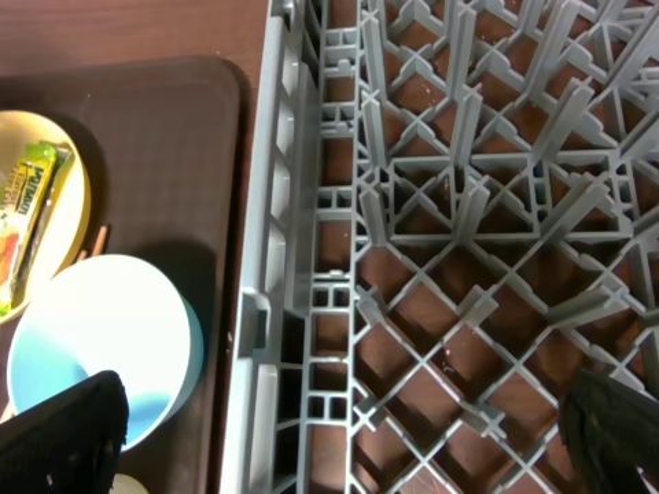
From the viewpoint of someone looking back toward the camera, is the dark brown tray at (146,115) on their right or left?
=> right
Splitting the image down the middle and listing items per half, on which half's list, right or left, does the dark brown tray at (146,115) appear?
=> left
